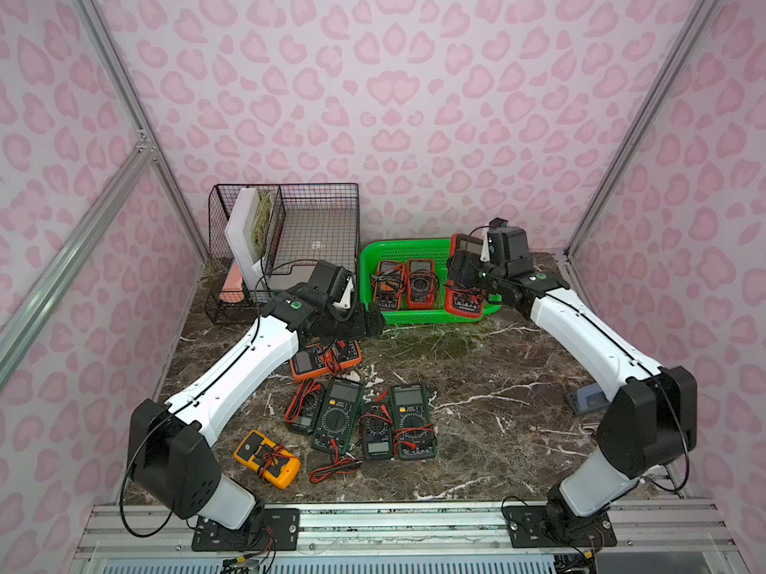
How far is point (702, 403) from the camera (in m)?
0.802
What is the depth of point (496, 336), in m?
1.045
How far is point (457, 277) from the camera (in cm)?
79.4
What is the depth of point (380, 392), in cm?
93.3
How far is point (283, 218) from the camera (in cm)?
111.4
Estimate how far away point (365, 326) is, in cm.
71.0
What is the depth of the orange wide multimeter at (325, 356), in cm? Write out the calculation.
Edges: (289, 368), (361, 345)
Real span ≈ 18.5 cm
Span in pixels = √((361 − 289)² + (368 − 345)²) = 76 px
Focal length ≈ 380 px
Depth = focal length × real span ÷ span in pixels = 380 × 18.5 ÷ 76 = 92.5 cm
